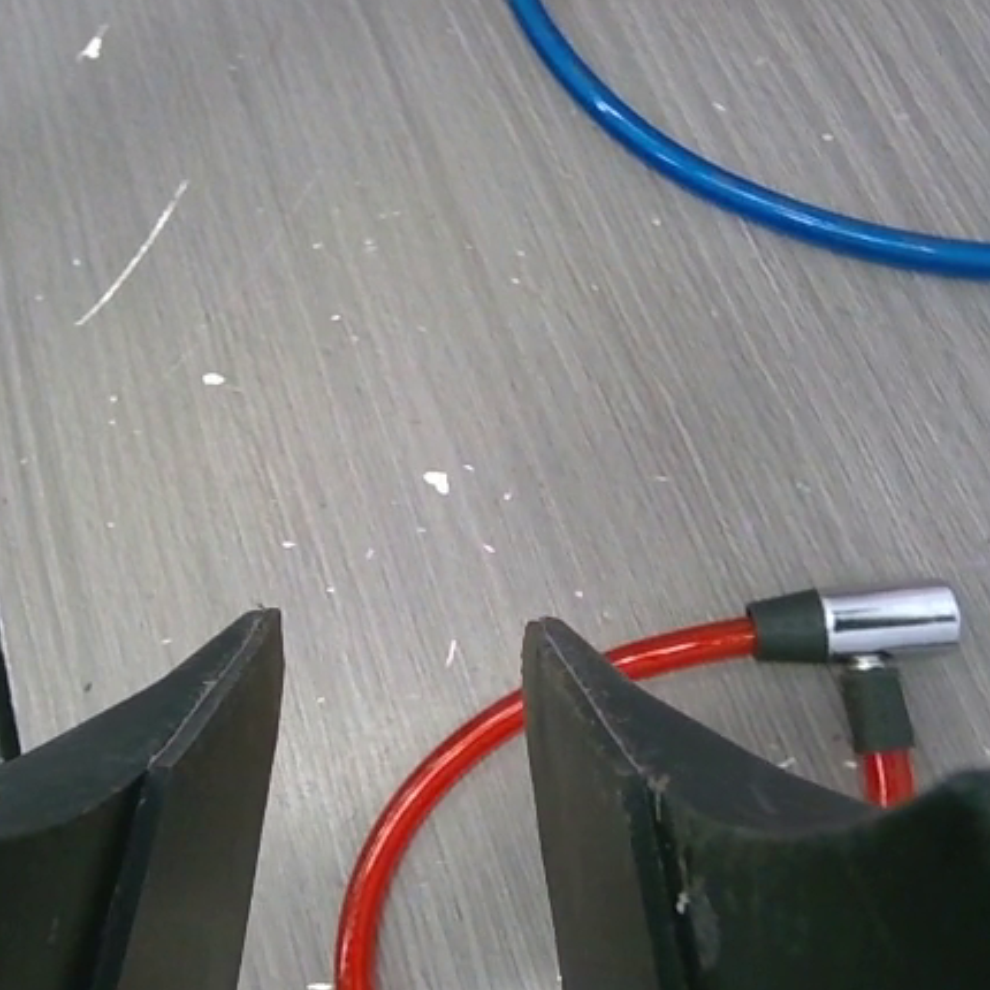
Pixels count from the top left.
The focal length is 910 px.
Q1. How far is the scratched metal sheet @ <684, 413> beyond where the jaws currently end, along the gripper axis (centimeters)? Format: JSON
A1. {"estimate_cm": 16}

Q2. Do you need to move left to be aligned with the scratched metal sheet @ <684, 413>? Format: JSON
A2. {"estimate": false}

